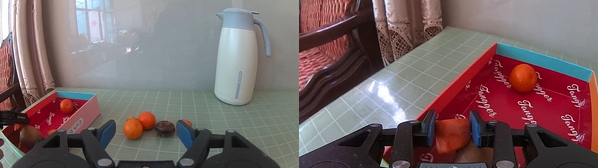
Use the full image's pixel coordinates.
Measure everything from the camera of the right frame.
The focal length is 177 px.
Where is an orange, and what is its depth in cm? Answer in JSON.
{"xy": [522, 78], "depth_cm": 23.3}
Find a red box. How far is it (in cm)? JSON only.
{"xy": [595, 104], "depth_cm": 15.4}
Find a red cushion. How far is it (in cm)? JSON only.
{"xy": [311, 58], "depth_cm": 74.5}
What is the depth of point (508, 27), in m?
0.457
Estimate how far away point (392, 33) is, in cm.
48.2
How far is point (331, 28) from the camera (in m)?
0.419
